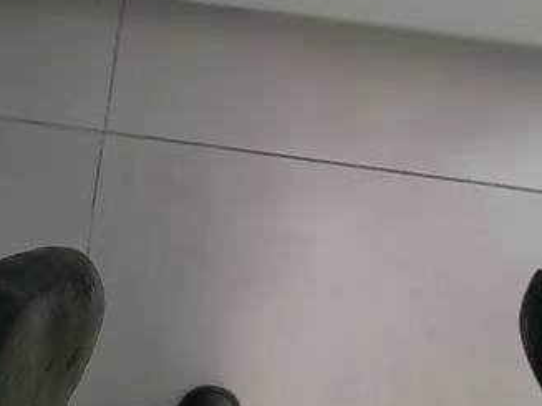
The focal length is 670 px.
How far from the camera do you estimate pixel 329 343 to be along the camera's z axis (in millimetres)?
651

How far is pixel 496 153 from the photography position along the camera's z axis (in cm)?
66.6

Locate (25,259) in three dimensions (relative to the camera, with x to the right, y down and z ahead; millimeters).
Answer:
(-33, 8, 89)

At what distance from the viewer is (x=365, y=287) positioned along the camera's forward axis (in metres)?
0.655

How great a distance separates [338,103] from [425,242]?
16.0 centimetres

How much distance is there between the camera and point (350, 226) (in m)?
0.656

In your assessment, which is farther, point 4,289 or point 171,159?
point 171,159

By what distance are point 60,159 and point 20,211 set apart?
0.206 ft

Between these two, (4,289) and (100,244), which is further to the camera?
(100,244)

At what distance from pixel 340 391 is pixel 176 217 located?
23.3 centimetres

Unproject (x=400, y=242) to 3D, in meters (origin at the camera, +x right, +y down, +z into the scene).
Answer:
(0.126, 0.039, 0.659)

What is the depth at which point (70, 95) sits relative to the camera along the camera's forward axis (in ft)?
2.151

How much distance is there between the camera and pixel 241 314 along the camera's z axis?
25.51 inches

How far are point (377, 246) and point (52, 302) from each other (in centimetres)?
59.3

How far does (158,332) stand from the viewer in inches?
25.35

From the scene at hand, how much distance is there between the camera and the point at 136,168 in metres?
0.651

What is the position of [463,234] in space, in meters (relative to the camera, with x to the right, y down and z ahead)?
(0.188, 0.032, 0.663)

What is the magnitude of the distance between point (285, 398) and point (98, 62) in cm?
37.6

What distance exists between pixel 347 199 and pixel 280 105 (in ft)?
0.367

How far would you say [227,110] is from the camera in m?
0.656
